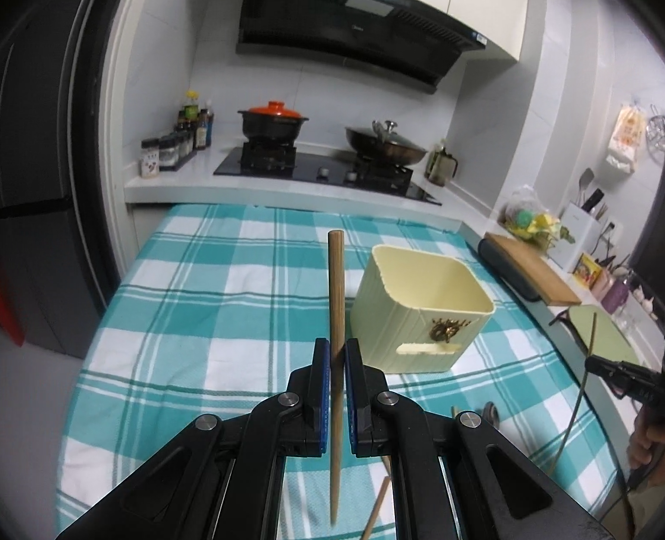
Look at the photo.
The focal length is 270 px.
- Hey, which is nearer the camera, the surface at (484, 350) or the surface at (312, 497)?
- the surface at (312, 497)
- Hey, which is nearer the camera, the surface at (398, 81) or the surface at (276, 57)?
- the surface at (276, 57)
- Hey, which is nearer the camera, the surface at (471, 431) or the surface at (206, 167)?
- the surface at (471, 431)
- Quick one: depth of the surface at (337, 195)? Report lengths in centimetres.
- 69.6 cm
